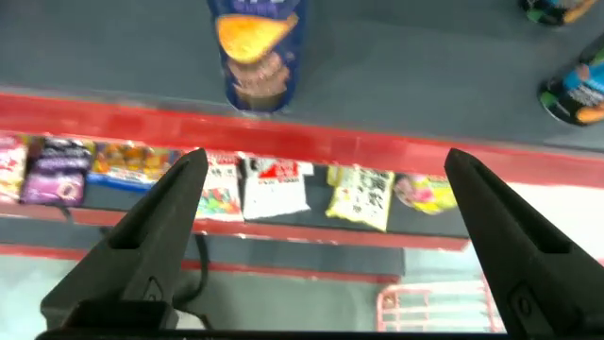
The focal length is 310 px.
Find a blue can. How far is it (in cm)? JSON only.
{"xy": [259, 25], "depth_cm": 18.9}
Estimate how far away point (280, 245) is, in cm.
105.6
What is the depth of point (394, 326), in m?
1.066
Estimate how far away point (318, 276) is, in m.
1.060
